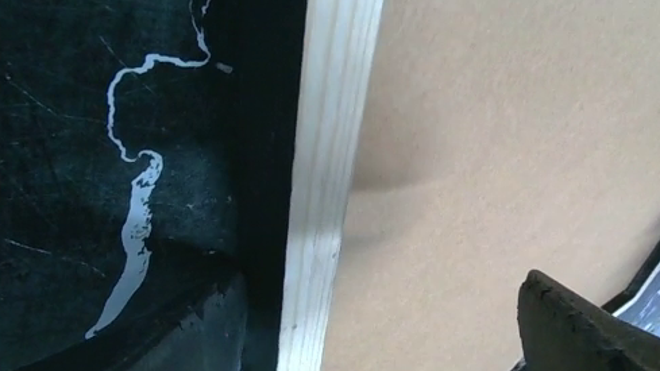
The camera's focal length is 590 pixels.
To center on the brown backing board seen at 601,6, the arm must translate right.
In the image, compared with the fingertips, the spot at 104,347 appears lower.
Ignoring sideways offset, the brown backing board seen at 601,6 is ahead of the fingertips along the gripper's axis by 61 mm.
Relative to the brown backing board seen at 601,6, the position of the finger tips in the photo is lower.
